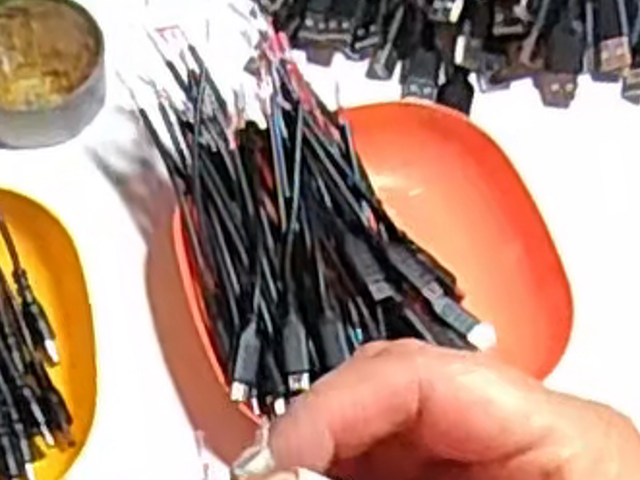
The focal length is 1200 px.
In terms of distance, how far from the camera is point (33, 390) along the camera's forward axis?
44.2 cm

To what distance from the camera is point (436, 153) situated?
504mm

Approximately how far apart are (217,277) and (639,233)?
0.197 meters

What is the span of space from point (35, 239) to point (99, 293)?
0.115 ft

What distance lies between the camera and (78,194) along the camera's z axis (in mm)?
500

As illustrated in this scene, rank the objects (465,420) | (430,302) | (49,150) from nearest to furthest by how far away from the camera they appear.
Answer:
1. (465,420)
2. (430,302)
3. (49,150)

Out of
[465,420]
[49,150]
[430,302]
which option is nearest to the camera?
[465,420]

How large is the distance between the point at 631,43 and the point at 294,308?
0.202 m

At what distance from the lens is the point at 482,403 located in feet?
0.813

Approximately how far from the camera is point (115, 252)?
489mm

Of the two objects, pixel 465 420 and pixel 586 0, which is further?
pixel 586 0

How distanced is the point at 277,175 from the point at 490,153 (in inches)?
3.47

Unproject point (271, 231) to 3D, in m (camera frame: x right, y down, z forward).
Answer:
(-0.019, -0.003, 0.461)

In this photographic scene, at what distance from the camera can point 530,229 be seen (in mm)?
481

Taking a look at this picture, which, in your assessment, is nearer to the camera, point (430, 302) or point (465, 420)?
point (465, 420)

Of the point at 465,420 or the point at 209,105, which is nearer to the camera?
the point at 465,420

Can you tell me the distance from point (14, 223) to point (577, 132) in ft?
0.810

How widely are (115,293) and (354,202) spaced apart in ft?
0.336

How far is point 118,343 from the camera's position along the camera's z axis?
472 millimetres

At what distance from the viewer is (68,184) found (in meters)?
0.501

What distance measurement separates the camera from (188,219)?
0.465 metres

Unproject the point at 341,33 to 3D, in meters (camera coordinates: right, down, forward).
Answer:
(0.009, -0.089, 0.534)

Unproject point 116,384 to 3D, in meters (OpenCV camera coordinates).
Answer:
(-0.079, 0.056, 0.464)
